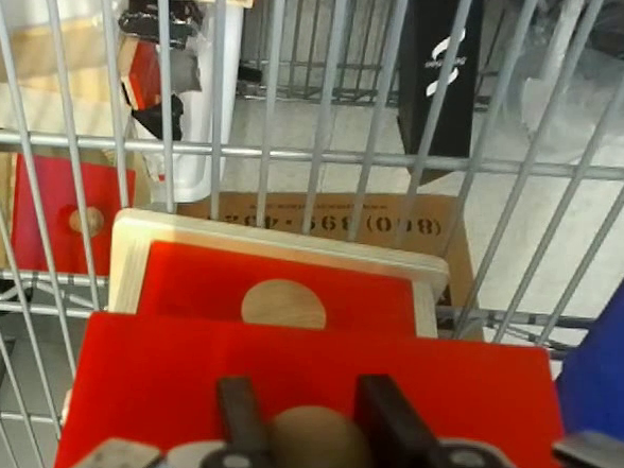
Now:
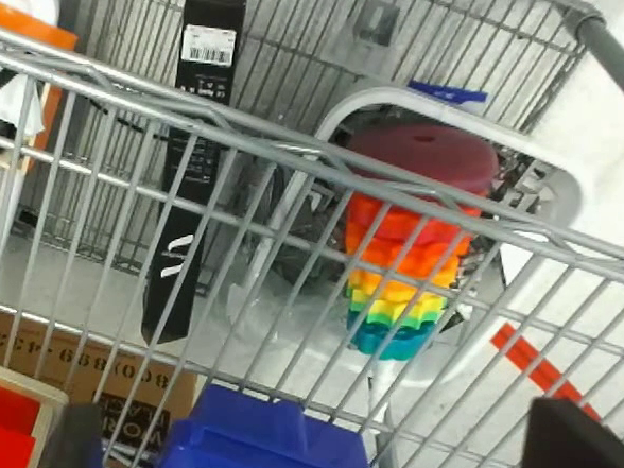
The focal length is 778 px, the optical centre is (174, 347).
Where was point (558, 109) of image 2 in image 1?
out of view
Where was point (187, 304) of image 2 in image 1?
[462, 124]
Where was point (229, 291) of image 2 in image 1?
[523, 90]
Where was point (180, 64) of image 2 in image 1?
out of view
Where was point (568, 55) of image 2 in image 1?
out of view
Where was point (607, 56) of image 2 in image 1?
out of view
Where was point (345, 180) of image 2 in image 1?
out of view
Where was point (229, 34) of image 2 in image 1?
out of view
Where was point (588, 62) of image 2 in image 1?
out of view
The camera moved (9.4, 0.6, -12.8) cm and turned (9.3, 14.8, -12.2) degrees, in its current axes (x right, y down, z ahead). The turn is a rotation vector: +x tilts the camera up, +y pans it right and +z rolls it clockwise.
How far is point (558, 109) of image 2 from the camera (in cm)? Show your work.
In image 1: out of view, so can't triangulate
Depth by eye ≈ 101.8 cm
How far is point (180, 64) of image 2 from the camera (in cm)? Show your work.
In image 1: out of view, so can't triangulate
Depth by eye ≈ 82.3 cm
